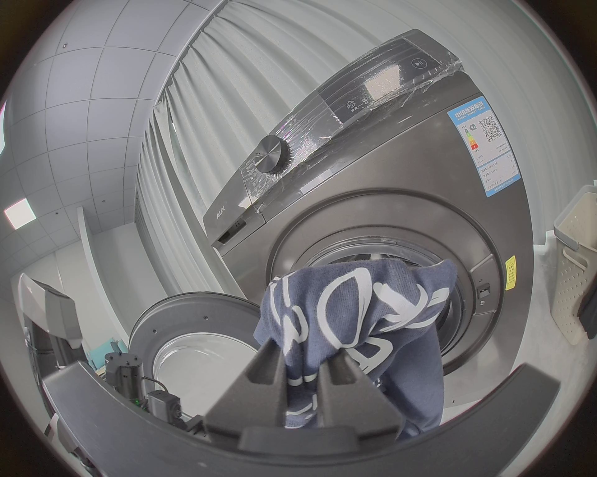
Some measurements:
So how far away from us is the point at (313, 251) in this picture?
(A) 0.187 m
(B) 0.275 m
B

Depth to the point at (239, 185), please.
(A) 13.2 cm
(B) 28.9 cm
B

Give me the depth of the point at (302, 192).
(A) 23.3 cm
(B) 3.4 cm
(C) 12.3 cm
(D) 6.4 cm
A

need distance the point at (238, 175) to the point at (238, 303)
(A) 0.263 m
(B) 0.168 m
A

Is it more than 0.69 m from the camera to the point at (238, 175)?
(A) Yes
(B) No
B

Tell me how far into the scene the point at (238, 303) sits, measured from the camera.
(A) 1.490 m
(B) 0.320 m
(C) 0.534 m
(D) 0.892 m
B

